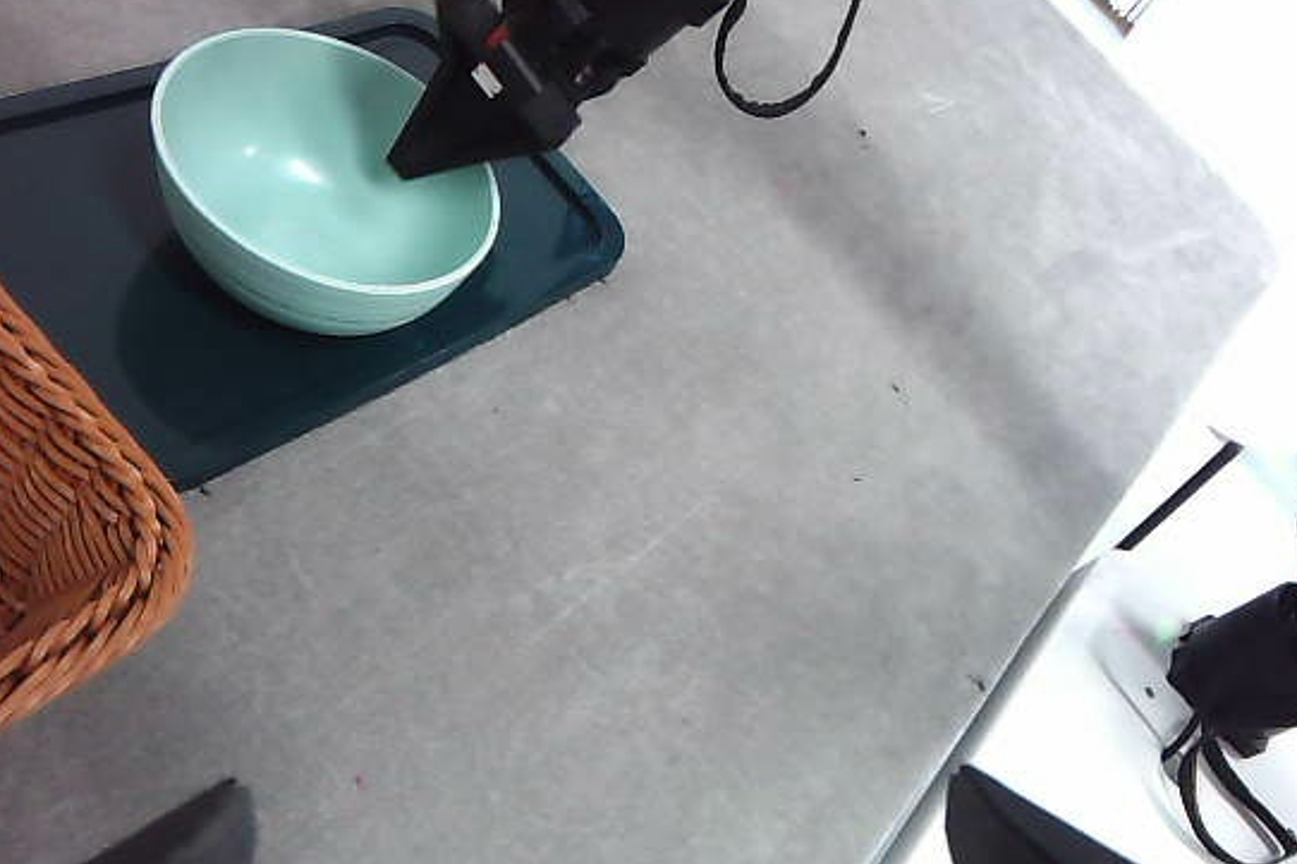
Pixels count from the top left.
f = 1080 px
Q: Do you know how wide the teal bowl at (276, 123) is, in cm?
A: 11.9 cm
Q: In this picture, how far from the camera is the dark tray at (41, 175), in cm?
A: 39.2 cm
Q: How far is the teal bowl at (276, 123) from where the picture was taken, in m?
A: 0.419 m
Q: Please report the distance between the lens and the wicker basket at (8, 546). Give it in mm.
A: 310 mm
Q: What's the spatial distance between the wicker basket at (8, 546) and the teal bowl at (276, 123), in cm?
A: 20.1 cm
